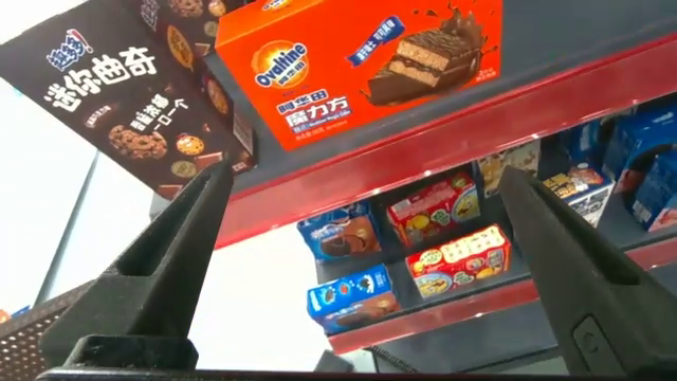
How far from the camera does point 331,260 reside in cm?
58.4

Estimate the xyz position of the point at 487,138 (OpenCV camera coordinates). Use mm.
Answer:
(96, -37, 226)

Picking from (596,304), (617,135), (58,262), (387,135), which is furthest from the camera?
(58,262)

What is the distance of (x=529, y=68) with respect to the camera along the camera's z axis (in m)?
0.223

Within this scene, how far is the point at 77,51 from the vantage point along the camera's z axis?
17.1 centimetres

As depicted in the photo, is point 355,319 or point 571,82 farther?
point 355,319

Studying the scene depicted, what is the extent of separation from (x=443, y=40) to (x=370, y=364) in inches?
30.02

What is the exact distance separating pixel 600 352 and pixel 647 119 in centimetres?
54.6

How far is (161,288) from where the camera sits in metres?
0.079

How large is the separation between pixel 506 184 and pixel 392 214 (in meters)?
0.400

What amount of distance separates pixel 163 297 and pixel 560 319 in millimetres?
100

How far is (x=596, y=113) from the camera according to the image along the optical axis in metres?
0.223

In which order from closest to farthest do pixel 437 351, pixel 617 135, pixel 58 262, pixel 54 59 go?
1. pixel 54 59
2. pixel 617 135
3. pixel 437 351
4. pixel 58 262

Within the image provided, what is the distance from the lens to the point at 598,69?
21.0 centimetres

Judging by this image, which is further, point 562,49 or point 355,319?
point 355,319

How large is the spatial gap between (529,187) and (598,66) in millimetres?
161

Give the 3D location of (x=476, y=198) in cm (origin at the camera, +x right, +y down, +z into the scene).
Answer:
(20.5, 0.5, 52.1)

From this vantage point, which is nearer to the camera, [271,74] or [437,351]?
[271,74]

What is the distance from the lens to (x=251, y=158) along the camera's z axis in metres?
0.243

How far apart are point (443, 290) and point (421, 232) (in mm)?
92

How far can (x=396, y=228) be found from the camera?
53.7 centimetres

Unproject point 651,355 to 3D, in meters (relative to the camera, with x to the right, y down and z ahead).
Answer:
(0.058, 0.030, 0.064)

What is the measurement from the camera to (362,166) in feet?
0.764
